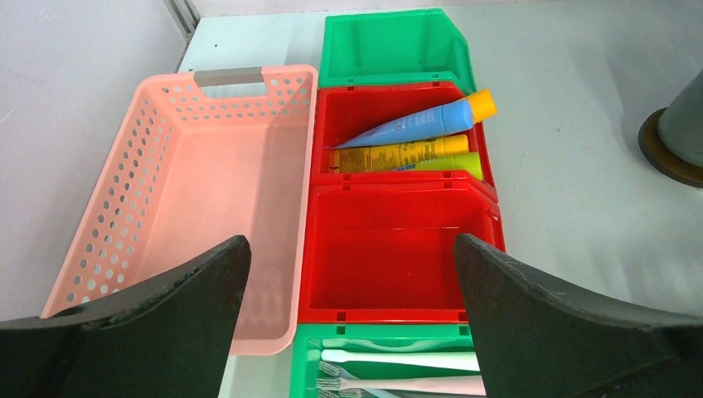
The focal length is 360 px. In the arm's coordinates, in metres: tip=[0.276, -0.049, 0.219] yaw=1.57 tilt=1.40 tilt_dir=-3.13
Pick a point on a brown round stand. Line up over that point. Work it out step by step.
Brown round stand: pixel (686, 173)
Where the gripper would land: (369, 315)
Offset right in the picture ≈ 0.312 m
Offset up in the picture ≈ 0.138 m
Picture right, in the arm's axes = (cos(yaw), sin(yaw)) = (cos(1.57), sin(1.57)) = (0.001, 1.000)
Picture up, in the arm's axes = (-sin(yaw), cos(yaw)) = (-1.000, 0.001)
Move = offset right * picture right + offset up * picture up = 0.312 * (0.001, 1.000) + 0.138 * (-1.000, 0.001) = (-0.138, 0.312) m
Goal = tip + move = (0.276, -0.049) + (-0.138, 0.312) = (0.138, 0.263) m
Length of the move = sqrt((-0.138)^2 + 0.312^2) = 0.341 m
Lined up before the move (within 0.02 m)? 0.341 >= 0.02, so no
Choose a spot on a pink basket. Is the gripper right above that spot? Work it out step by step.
Pink basket: pixel (206, 174)
Where the gripper would land: (369, 315)
Offset right in the picture ≈ -0.199 m
Offset up in the picture ≈ 0.187 m
Picture right, in the arm's axes = (cos(yaw), sin(yaw)) = (cos(1.57), sin(1.57)) = (0.001, 1.000)
Picture up, in the arm's axes = (-sin(yaw), cos(yaw)) = (-1.000, 0.001)
Move = offset right * picture right + offset up * picture up = -0.199 * (0.001, 1.000) + 0.187 * (-1.000, 0.001) = (-0.187, -0.199) m
Goal = tip + move = (0.276, -0.049) + (-0.187, -0.199) = (0.089, -0.248) m
Length of the move = sqrt((-0.187)^2 + (-0.199)^2) = 0.273 m
Lined up (within 0.02 m)? 0.273 >= 0.02, so no
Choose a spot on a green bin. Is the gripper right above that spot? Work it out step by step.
Green bin: pixel (401, 47)
Where the gripper would land: (369, 315)
Offset right in the picture ≈ 0.048 m
Offset up in the picture ≈ 0.345 m
Picture right, in the arm's axes = (cos(yaw), sin(yaw)) = (cos(1.57), sin(1.57)) = (0.001, 1.000)
Picture up, in the arm's axes = (-sin(yaw), cos(yaw)) = (-1.000, 0.001)
Move = offset right * picture right + offset up * picture up = 0.048 * (0.001, 1.000) + 0.345 * (-1.000, 0.001) = (-0.345, 0.048) m
Goal = tip + move = (0.276, -0.049) + (-0.345, 0.048) = (-0.069, -0.001) m
Length of the move = sqrt((-0.345)^2 + 0.048^2) = 0.348 m
Lined up (within 0.02 m)? 0.348 >= 0.02, so no
